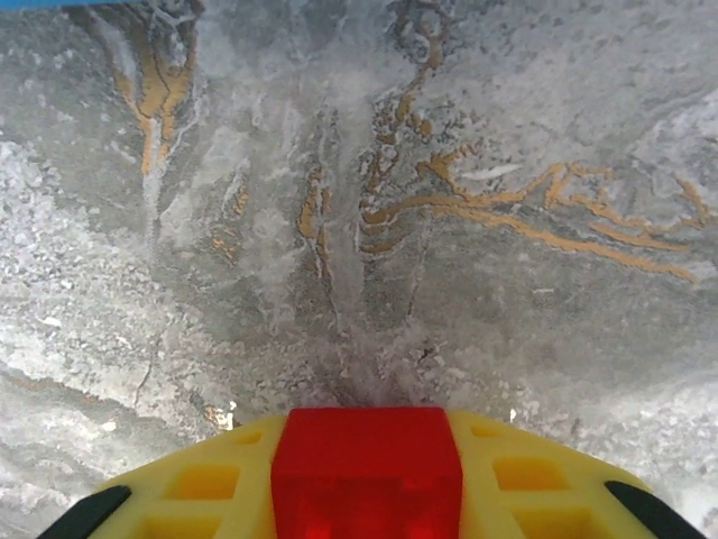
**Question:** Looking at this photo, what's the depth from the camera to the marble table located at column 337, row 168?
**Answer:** 8.3 centimeters

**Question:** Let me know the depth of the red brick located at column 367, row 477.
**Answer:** 6.8 centimeters

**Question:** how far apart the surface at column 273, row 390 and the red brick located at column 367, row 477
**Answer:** 3.3 centimeters

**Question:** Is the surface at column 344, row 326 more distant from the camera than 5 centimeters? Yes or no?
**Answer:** yes

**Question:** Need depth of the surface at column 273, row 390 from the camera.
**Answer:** 9.4 centimeters

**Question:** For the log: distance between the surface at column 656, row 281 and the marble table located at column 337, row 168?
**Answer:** 6.7 centimeters

